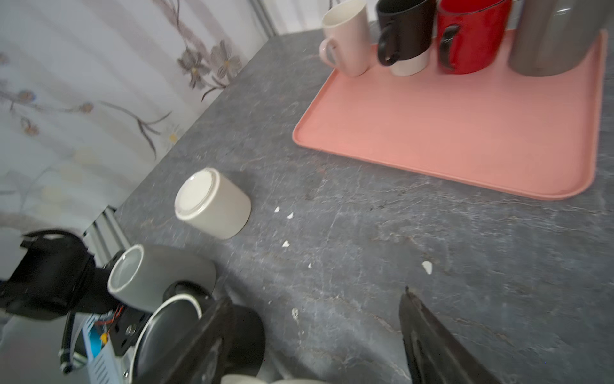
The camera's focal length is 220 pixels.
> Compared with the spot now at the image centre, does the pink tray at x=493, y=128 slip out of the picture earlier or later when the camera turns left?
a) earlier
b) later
a
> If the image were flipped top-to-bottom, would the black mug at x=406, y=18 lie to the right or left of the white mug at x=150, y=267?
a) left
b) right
b
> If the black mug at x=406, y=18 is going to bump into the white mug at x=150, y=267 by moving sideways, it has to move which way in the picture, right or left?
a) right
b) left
b
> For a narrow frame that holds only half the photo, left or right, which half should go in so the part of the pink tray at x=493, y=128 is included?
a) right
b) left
a
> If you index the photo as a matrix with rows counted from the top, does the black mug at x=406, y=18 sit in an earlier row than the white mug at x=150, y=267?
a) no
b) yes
b
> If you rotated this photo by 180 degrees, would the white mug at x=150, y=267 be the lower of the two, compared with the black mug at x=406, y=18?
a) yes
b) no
b
